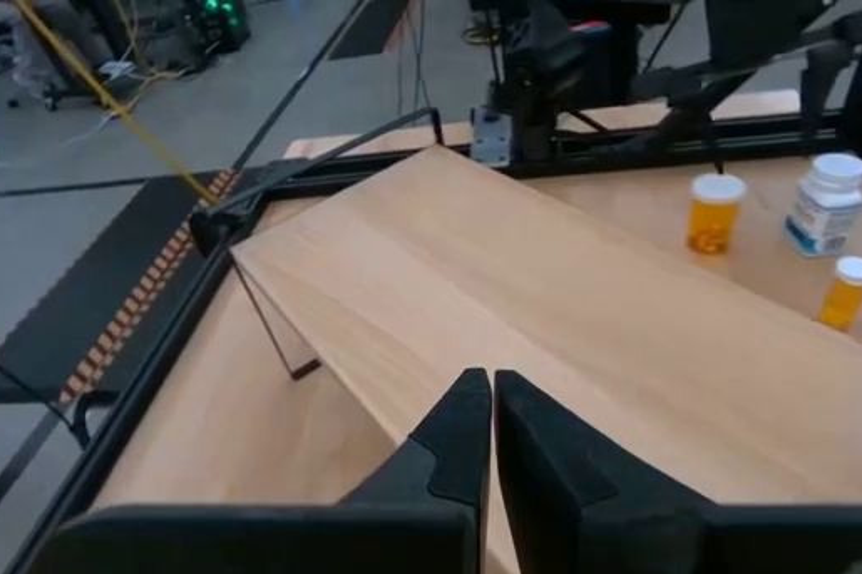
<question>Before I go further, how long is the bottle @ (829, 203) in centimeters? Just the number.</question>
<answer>9.0</answer>
